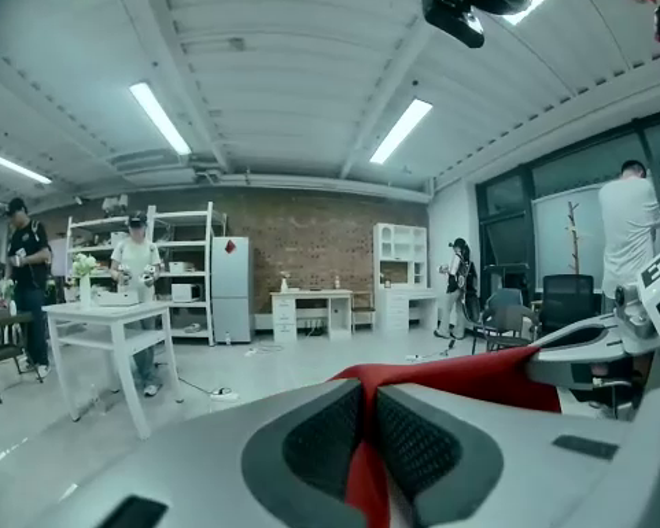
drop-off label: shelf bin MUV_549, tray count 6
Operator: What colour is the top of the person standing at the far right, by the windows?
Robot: White
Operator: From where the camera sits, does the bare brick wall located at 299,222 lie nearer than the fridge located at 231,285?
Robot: No
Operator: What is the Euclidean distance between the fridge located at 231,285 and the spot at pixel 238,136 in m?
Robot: 2.16
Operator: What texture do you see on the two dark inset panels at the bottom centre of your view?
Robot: They have a mesh-like, perforated texture.
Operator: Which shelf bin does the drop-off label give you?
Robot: MUV_549
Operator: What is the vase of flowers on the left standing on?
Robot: A white table
